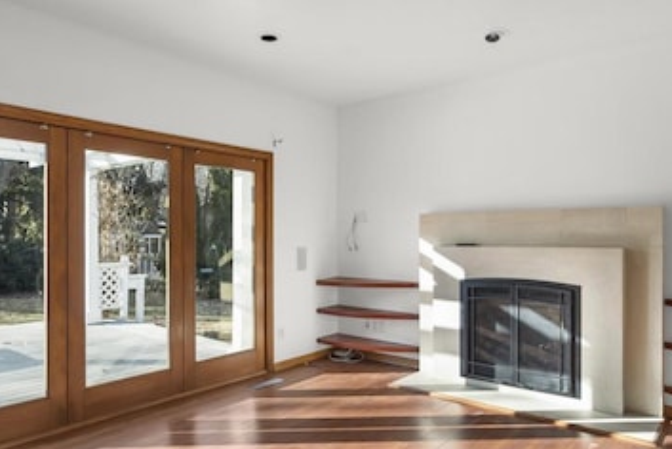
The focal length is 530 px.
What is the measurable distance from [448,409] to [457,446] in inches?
27.4

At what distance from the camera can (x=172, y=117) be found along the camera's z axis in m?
4.20

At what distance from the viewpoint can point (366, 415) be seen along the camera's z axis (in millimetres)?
3751

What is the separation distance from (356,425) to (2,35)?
3353 millimetres

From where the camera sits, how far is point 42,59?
135 inches

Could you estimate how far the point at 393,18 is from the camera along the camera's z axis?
3.51 m

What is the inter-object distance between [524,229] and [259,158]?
2.43 m

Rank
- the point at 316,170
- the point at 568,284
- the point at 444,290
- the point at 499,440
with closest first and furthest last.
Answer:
the point at 499,440
the point at 568,284
the point at 444,290
the point at 316,170

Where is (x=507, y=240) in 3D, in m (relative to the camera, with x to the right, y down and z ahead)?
(1.44, 0.15, 4.44)

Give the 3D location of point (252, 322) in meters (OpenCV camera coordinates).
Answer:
(-0.79, 0.93, 4.89)

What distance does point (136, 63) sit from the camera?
3951 mm

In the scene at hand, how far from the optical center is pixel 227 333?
467cm

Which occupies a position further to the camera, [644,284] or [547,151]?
[547,151]

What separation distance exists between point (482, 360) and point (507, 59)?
2.48m

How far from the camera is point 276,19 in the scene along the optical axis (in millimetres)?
3534

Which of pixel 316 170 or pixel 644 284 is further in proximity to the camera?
pixel 316 170

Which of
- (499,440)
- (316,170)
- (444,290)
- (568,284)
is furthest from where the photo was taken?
(316,170)

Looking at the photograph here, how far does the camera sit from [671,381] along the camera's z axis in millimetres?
3747

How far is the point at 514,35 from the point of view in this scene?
12.5 ft

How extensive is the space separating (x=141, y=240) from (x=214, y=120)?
47.9 inches

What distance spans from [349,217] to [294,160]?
91 centimetres

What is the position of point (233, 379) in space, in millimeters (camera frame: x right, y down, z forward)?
(-922, 1397, 4646)

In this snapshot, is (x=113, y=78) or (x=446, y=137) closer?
(x=113, y=78)
